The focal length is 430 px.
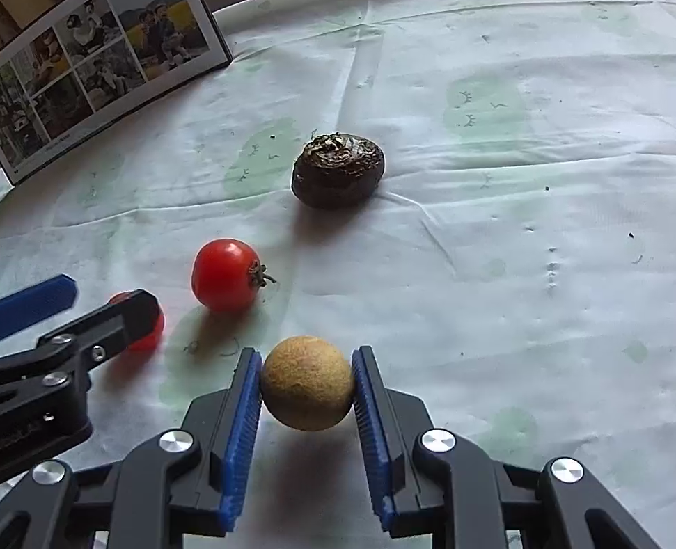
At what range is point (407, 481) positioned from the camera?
72 millimetres

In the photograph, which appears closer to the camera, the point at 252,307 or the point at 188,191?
the point at 252,307

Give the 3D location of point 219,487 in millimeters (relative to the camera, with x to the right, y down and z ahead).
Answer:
(-21, 40, 70)

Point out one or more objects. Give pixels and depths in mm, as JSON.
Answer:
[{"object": "tan fruit", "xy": [308, 382], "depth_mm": 109}]

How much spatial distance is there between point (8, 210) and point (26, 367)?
0.36 m

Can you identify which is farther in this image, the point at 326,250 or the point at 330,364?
the point at 326,250

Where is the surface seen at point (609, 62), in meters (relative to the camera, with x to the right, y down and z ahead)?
(0.163, -0.121, 0.192)

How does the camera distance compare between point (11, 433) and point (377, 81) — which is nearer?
point (11, 433)

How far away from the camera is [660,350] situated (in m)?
0.10

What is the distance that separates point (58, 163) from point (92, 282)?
240 mm

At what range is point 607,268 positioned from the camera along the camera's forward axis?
0.416ft

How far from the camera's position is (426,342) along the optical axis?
0.446ft

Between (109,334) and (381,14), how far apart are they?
0.32 meters

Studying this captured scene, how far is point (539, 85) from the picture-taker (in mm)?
197

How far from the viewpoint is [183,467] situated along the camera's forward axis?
0.07 m

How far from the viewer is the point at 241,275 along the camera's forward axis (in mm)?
157

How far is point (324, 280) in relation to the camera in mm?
166

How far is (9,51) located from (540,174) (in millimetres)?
482
